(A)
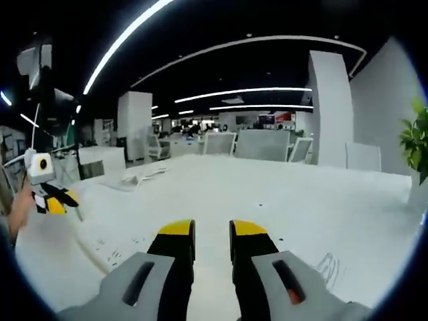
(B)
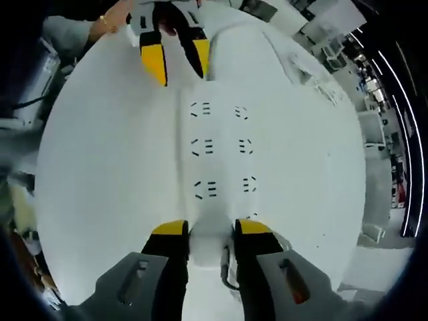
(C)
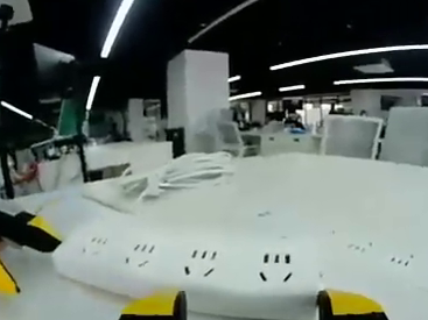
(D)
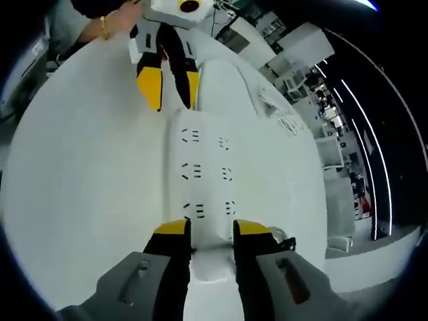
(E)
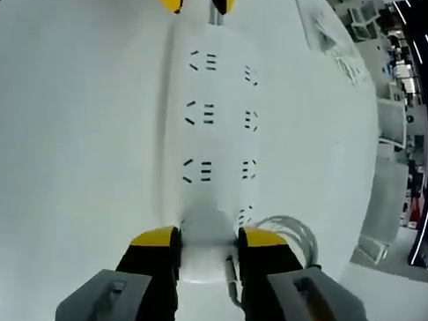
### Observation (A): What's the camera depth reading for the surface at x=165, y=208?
Its depth is about 32.8 cm.

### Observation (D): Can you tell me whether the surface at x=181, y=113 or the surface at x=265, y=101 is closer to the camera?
Closer: the surface at x=181, y=113

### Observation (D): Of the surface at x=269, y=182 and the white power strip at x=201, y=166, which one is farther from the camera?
Probably the surface at x=269, y=182.

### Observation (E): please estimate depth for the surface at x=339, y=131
Approximately 34.6 cm.

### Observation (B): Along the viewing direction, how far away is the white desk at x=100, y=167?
13.8 cm, roughly.

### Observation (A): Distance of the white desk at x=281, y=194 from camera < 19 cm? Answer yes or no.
No

